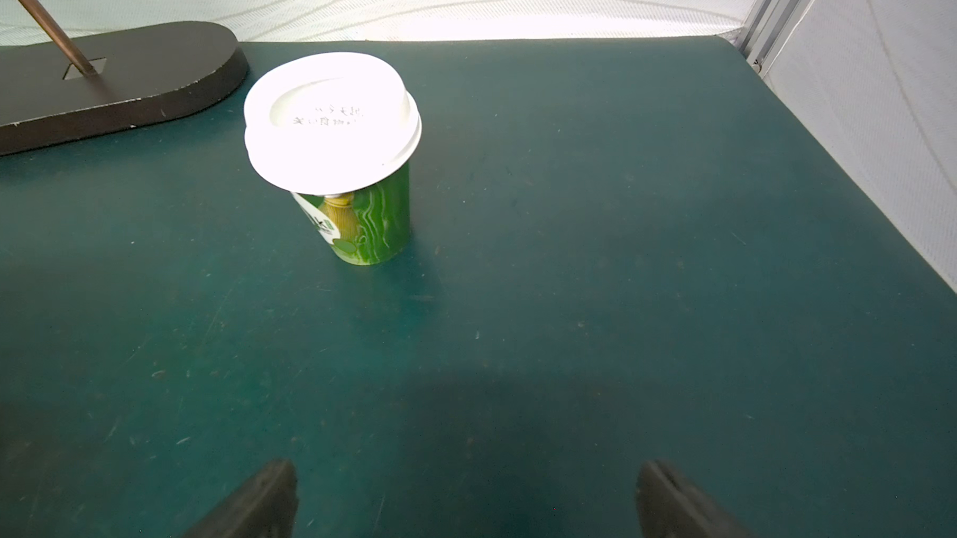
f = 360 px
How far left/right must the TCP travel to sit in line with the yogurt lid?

5.7 centimetres to the left, roughly.

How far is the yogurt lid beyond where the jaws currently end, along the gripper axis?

Roughly 10.5 centimetres ahead of the tips.

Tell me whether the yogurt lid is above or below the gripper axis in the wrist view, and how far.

About 8.0 centimetres up.

